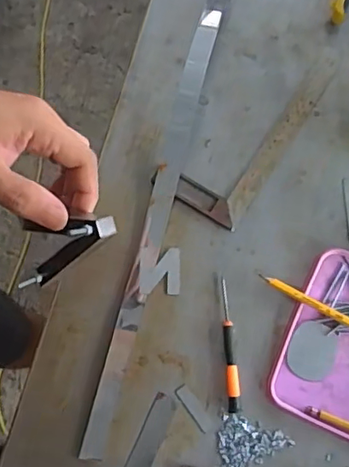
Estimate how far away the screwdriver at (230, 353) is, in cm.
57.2
